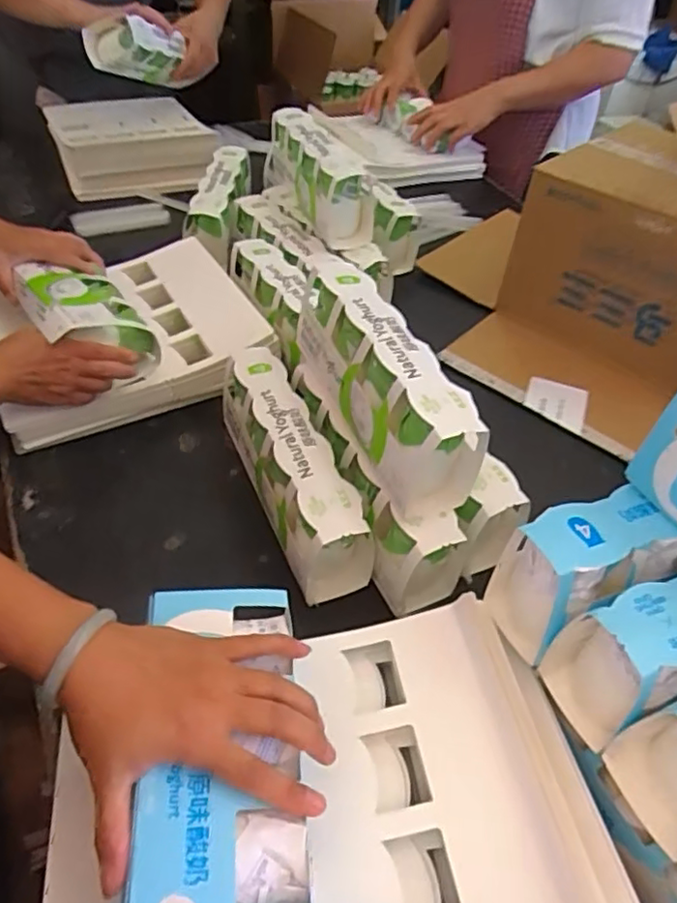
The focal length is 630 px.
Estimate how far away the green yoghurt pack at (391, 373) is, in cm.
60.6
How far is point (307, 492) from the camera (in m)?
0.615
